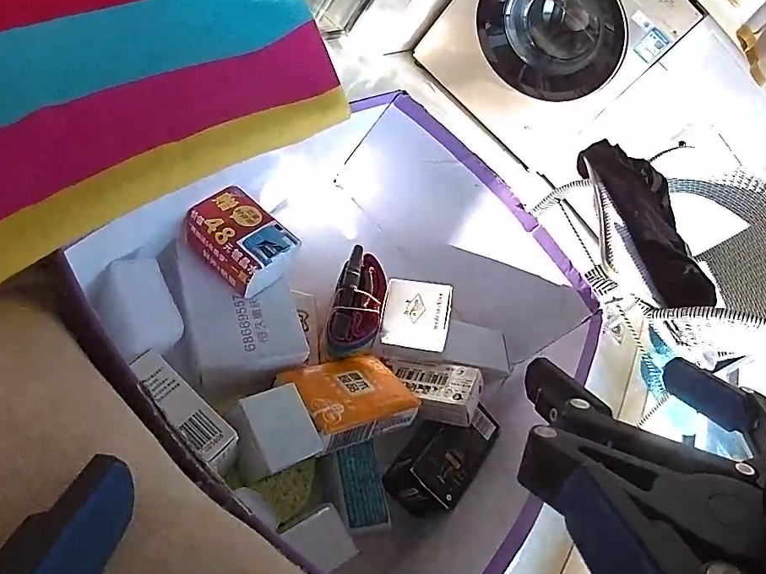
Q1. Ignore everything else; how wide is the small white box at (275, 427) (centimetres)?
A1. 3.9 centimetres

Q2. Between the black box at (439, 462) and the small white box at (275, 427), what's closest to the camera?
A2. The small white box

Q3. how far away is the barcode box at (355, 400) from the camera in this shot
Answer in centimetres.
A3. 28.9 centimetres

